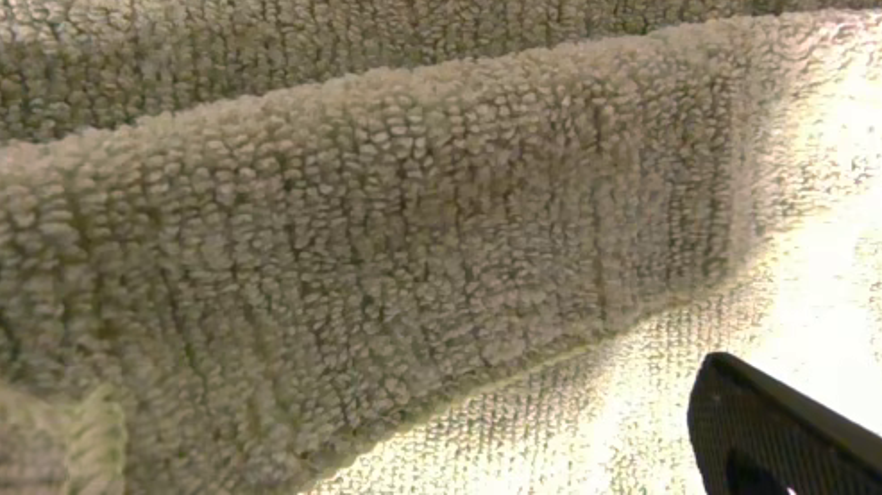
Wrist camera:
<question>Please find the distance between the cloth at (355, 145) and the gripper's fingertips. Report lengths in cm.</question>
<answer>4.2cm.</answer>
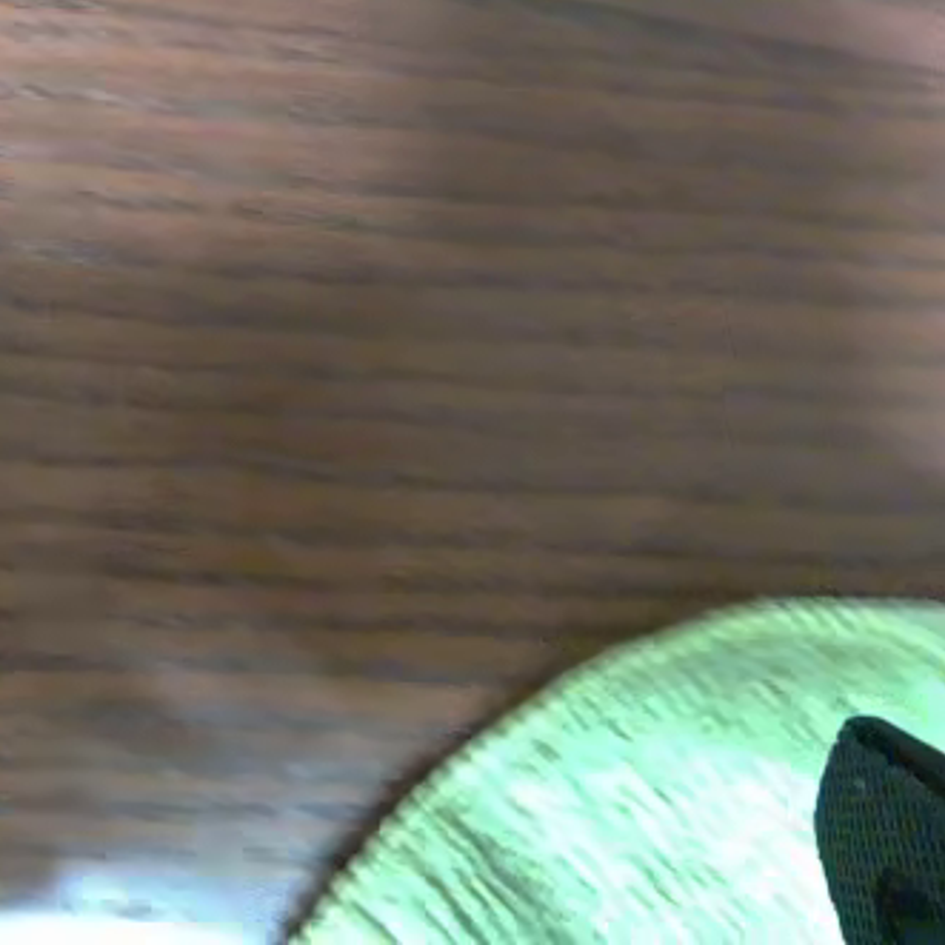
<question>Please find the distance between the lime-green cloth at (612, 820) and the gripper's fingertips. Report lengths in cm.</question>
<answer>3.9cm.</answer>
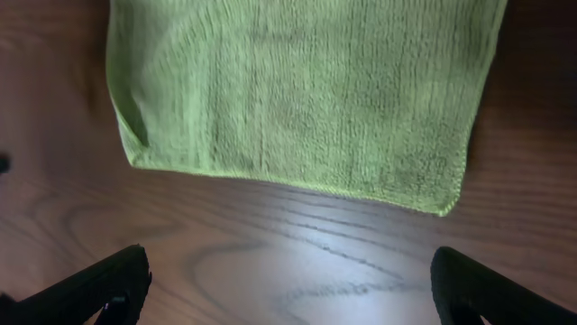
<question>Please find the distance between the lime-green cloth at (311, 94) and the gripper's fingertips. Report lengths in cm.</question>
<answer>12.3cm.</answer>
